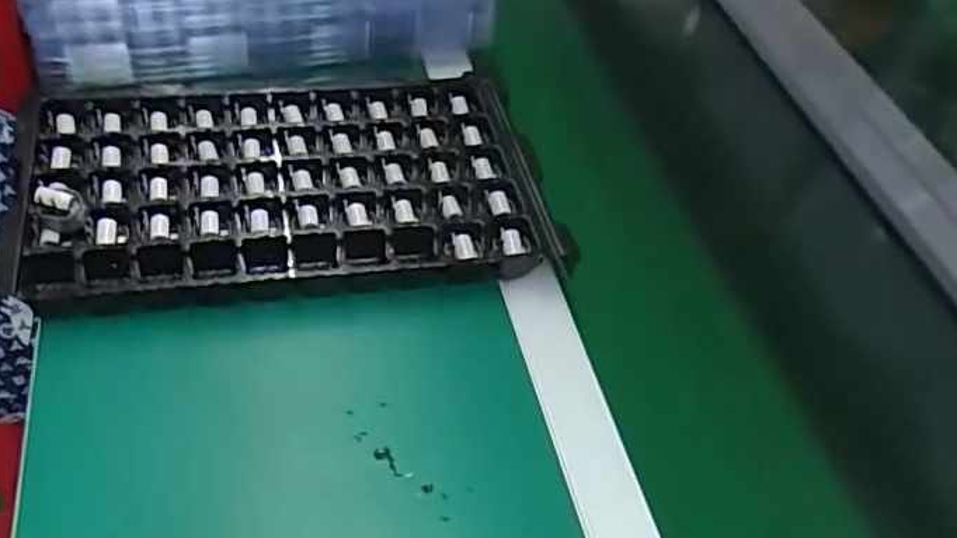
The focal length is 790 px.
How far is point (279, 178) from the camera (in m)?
0.534
